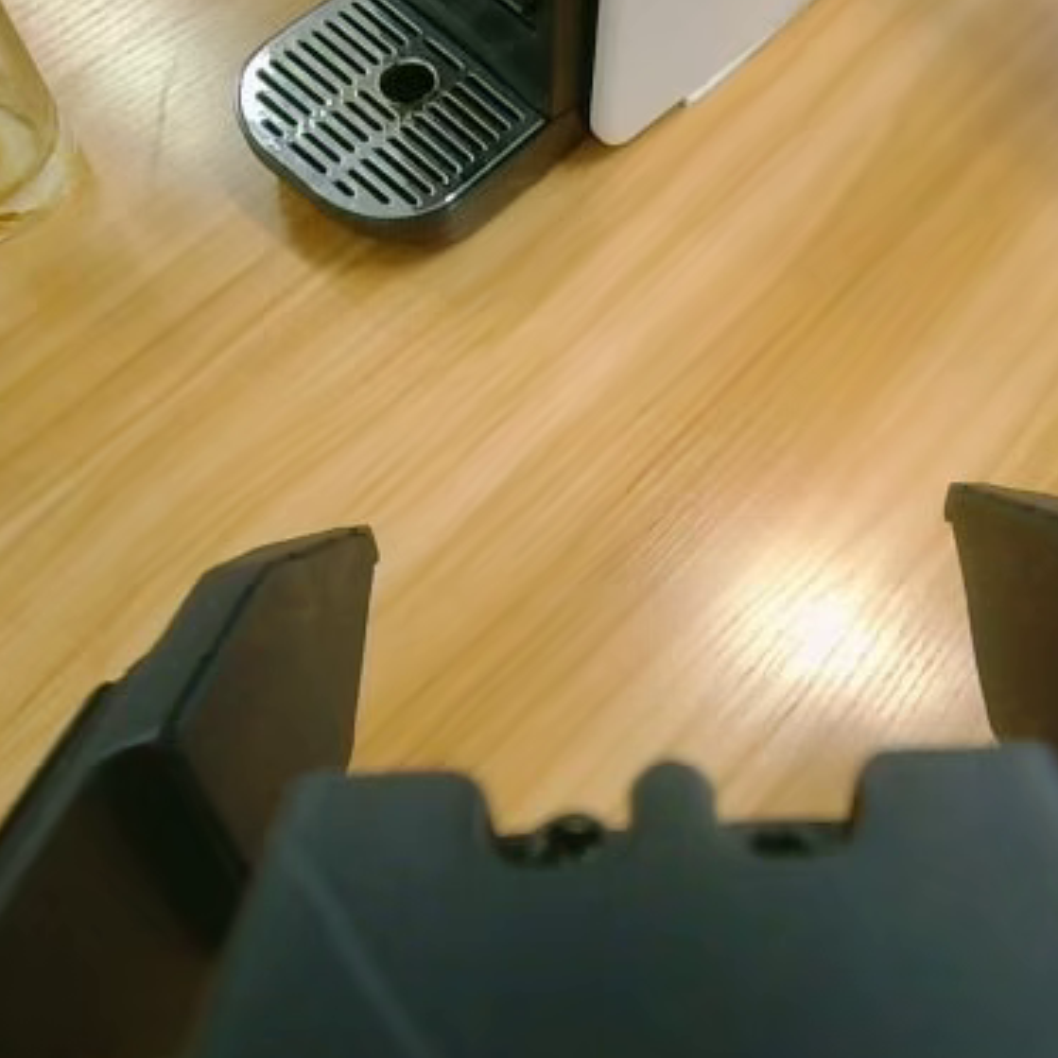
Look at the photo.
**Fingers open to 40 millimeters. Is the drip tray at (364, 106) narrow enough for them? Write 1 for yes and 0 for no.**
0

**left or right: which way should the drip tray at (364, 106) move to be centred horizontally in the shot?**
right

